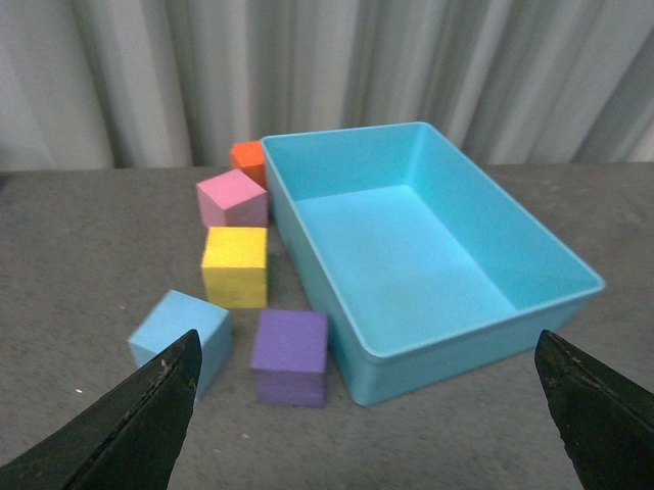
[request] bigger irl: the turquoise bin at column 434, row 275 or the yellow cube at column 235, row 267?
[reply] The turquoise bin.
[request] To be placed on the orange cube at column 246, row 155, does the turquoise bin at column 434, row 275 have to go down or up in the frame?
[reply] Up.
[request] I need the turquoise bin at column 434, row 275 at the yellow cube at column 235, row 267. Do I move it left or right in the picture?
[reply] Left.
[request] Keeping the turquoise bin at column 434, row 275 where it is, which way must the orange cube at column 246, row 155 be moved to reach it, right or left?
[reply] Right.
